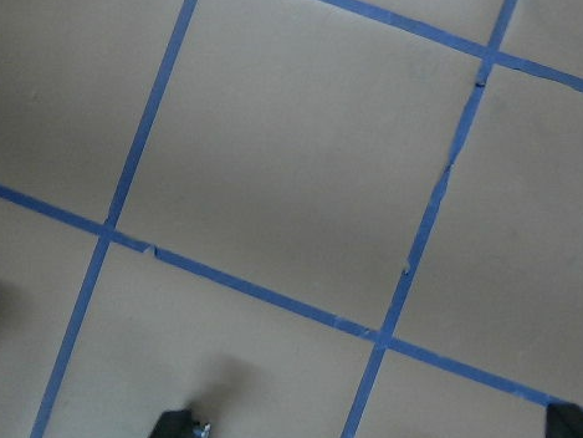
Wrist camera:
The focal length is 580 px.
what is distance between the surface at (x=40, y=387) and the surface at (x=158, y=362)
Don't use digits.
one hundred one millimetres
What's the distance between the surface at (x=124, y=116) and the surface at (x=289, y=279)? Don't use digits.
one hundred eighty-seven millimetres
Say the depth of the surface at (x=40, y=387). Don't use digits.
four hundred eighty-five millimetres
